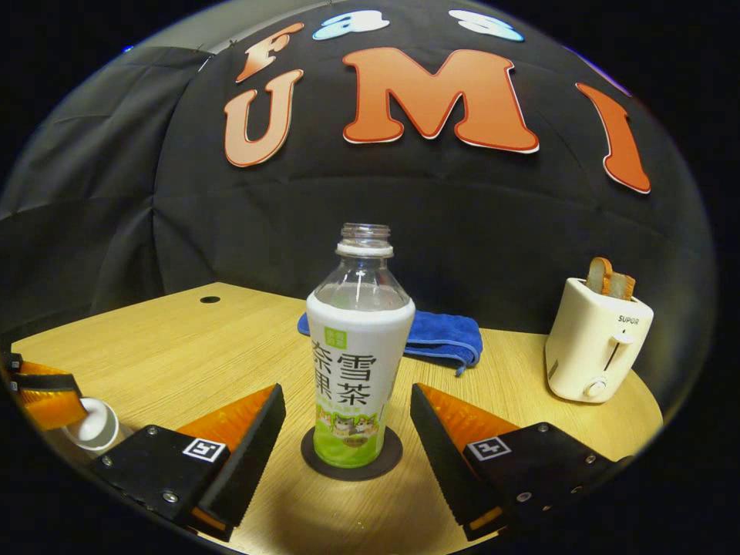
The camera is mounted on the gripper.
What does the bottle seen at (359,362) measure across (meters)? Roughly is fine. Number only.
0.05
Say how far the dark coaster seen at (389,455) is from the bottle seen at (359,362). Report lengths in meters. Roughly is fine. Number only.
0.16
